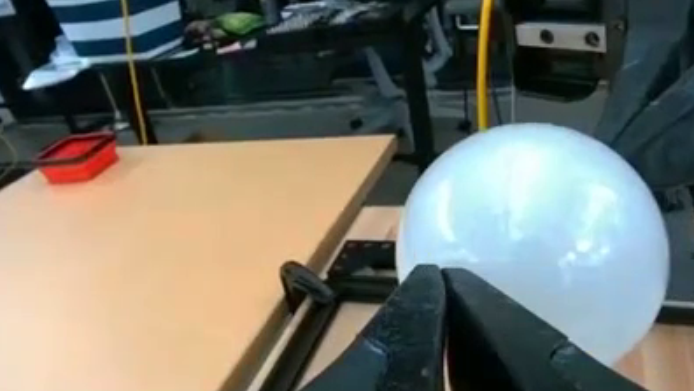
The z-distance from the camera to the spot at pixel 665,319 is 44.3 cm.
The z-distance from the camera to the spot at pixel 246,81 is 343.4 cm.
The z-distance from the camera to the spot at pixel 76,162 is 100.8 cm.
The z-distance from the camera to the spot at pixel 372,123 is 279.6 cm.
The z-distance from the camera to the spot at pixel 603,85 is 22.4 cm.
The z-distance from the camera to the spot at pixel 28,302 is 69.0 cm.
